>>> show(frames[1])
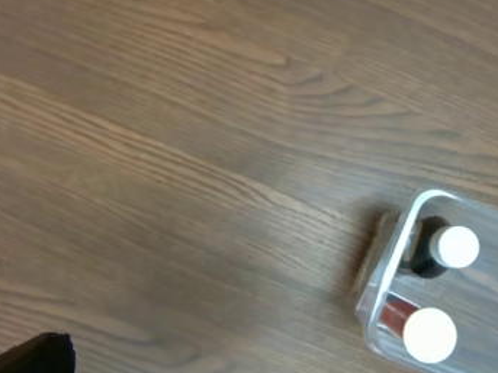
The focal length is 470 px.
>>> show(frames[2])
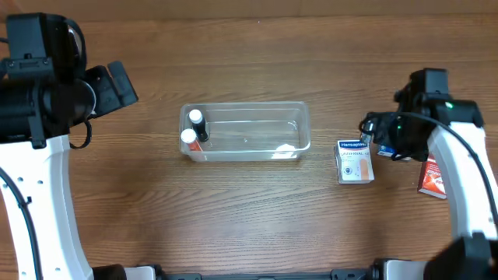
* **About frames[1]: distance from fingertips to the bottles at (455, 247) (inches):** 10.3
